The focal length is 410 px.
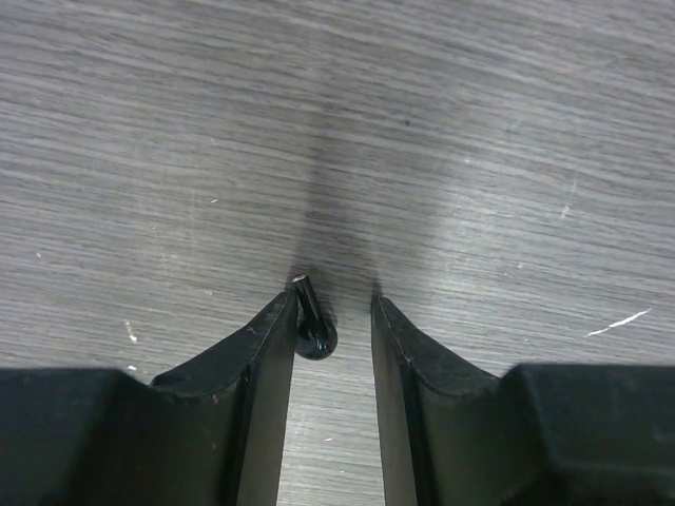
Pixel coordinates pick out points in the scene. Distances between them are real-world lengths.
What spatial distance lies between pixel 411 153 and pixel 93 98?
3.79 inches

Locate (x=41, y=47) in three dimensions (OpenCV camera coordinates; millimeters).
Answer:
(-83, -58, 114)

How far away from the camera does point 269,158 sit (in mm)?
129

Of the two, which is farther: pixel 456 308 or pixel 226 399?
pixel 456 308

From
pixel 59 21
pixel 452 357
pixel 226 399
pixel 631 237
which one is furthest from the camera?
pixel 631 237

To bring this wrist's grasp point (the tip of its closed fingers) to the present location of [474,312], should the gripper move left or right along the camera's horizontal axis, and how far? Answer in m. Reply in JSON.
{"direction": "right", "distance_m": 0.053}

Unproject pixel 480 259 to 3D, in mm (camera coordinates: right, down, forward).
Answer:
(50, 2, 146)

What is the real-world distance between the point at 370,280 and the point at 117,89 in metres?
0.099

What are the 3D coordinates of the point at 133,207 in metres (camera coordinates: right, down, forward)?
(-0.067, -0.016, 0.134)

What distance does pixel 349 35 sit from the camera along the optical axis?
0.376ft

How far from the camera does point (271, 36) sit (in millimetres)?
114

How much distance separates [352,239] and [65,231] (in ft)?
0.316

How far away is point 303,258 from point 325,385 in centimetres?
5.8

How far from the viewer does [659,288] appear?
152mm

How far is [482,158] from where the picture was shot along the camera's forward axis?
130mm

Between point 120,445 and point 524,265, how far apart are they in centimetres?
14.1

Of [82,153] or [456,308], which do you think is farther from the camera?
[456,308]

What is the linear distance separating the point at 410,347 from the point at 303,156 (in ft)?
0.223

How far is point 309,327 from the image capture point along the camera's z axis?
0.151 m

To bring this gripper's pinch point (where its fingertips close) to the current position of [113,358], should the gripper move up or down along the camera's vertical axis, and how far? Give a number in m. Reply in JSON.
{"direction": "down", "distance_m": 0.024}

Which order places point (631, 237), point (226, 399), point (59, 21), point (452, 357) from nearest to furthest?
1. point (226, 399)
2. point (452, 357)
3. point (59, 21)
4. point (631, 237)

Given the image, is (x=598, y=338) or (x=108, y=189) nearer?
(x=108, y=189)

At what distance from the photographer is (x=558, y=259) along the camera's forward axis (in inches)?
5.76

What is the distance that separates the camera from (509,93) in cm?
12.2

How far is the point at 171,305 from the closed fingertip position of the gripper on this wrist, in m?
0.059

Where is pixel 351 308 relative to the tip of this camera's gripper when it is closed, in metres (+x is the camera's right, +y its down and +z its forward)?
(0.007, 0.003, 0.003)

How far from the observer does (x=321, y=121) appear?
0.408ft
